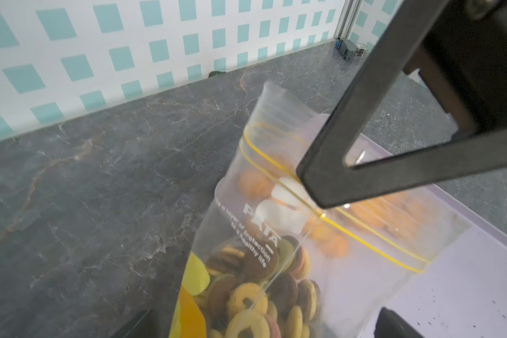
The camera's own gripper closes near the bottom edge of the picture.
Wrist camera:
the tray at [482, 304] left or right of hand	right
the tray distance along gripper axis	0.118 m
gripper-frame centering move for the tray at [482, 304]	right 0.247 m; down 0.135 m
